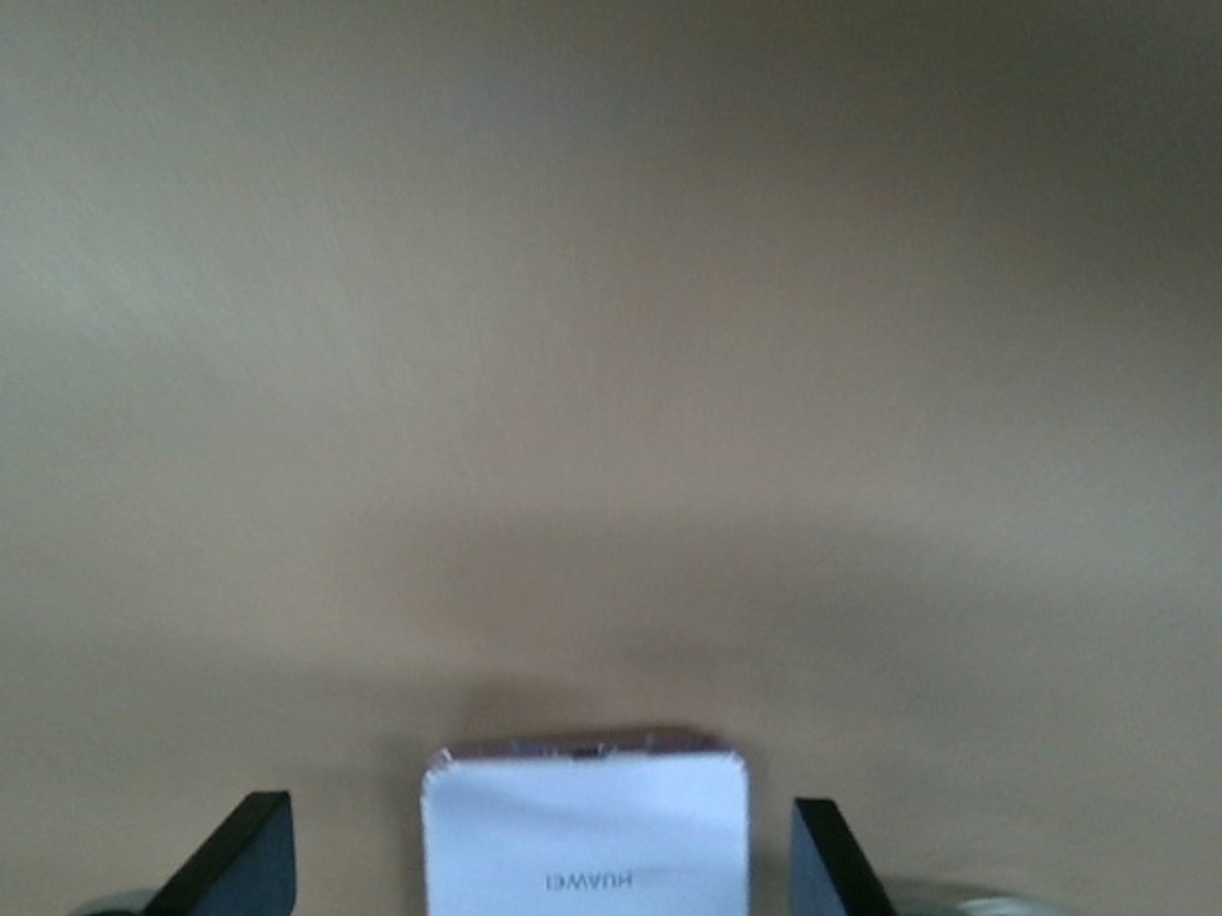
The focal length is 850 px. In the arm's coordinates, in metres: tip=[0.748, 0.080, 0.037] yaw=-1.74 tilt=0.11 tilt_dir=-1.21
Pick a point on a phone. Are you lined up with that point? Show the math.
Phone: at (582, 879)
Where the gripper would land: (546, 769)
Offset right in the image ≈ 0.008 m
Offset up in the image ≈ -0.026 m
Image right, in the arm's axes = (cos(yaw), sin(yaw)) = (cos(-1.74), sin(-1.74)) = (-0.168, -0.986)
Image up, in the arm's axes = (-sin(yaw), cos(yaw)) = (0.986, -0.168)
Move = offset right × image right + offset up × image up = 0.008 × (-0.168, -0.986) + (-0.026) × (0.986, -0.168) = (-0.027, -0.004) m
Target = tip + move = (0.748, 0.080) + (-0.027, -0.004) = (0.721, 0.076) m
Distance to move = √((-0.027)² + (-0.004)²) = 0.027 m
Lined up (within 0.02 m)? 0.027 ≥ 0.02, so no
